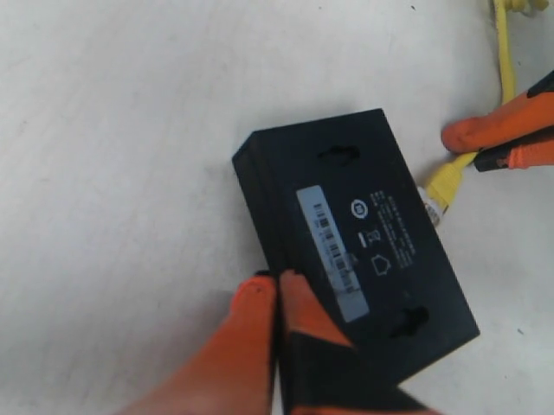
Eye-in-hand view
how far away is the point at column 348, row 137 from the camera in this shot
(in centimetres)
About 13.0 cm.
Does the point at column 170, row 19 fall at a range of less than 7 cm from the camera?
Nope.
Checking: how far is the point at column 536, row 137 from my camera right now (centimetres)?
About 16.2 cm.
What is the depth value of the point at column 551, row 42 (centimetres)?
About 25.8 cm.
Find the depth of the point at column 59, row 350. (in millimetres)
About 106 mm.
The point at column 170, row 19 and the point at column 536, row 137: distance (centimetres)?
About 14.0 cm.
